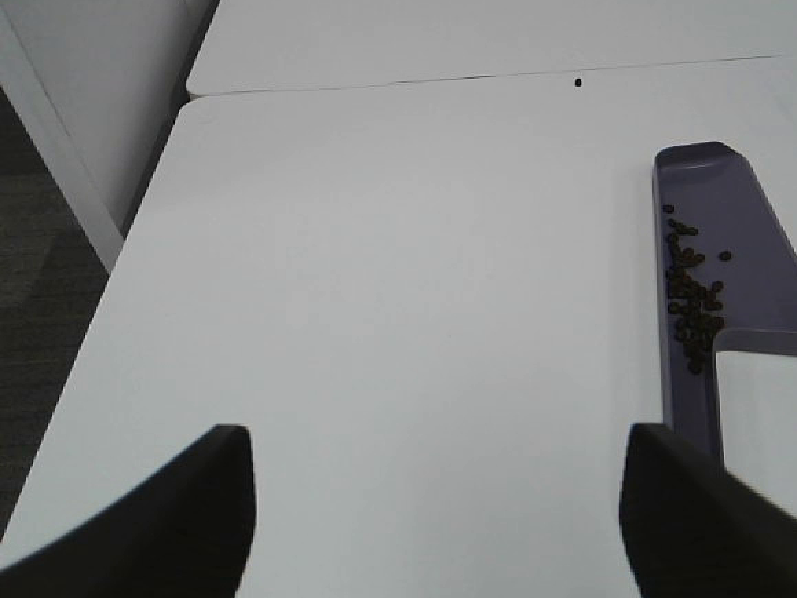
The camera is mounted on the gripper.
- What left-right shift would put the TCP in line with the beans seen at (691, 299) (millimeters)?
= right 182
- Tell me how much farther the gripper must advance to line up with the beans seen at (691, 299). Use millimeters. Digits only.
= 339
